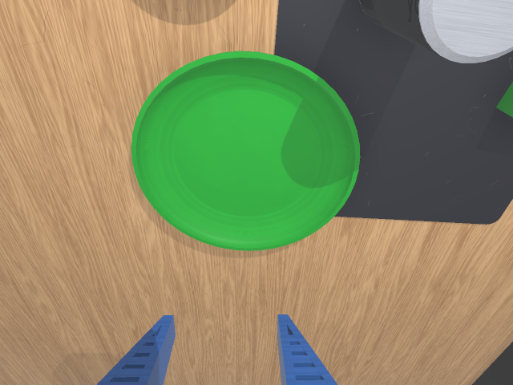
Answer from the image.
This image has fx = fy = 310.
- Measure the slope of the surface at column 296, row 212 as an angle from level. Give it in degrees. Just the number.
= 21
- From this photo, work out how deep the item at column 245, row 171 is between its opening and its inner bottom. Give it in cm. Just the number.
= 2
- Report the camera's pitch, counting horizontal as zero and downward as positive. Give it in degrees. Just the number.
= 54
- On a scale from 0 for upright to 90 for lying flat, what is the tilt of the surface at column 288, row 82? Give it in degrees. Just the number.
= 66
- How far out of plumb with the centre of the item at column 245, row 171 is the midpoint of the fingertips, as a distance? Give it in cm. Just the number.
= 5
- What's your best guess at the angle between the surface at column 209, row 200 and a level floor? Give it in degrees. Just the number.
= 0
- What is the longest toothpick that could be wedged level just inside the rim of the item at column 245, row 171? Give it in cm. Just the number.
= 21
